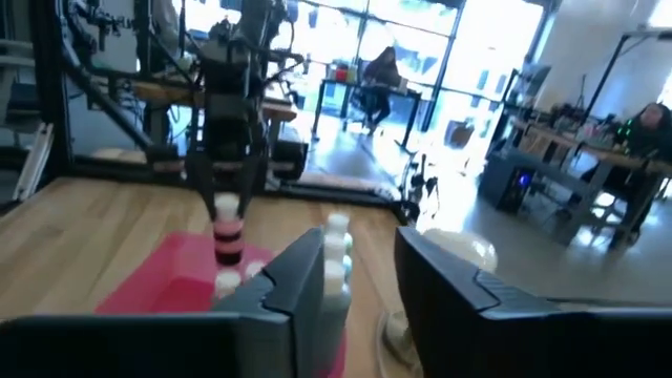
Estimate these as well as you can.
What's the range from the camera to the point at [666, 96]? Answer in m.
3.209 m
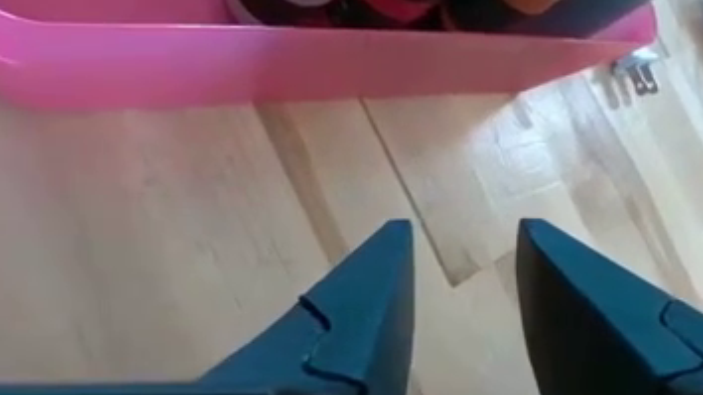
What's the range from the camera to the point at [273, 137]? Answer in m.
0.237 m
